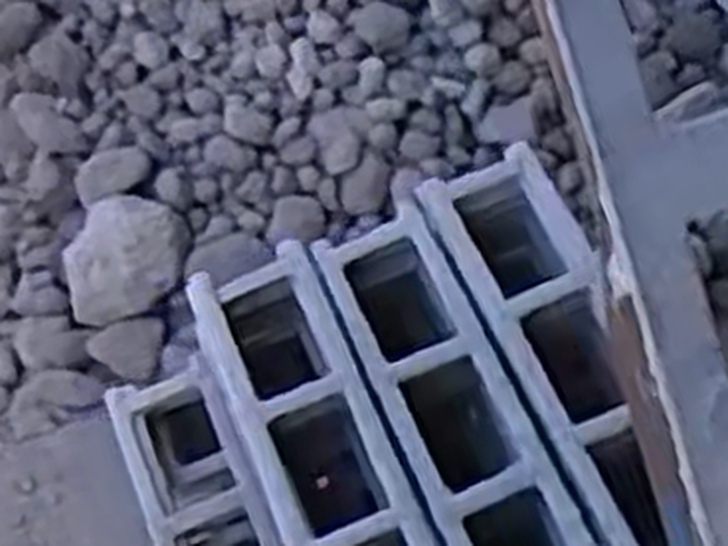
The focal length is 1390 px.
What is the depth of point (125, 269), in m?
1.684
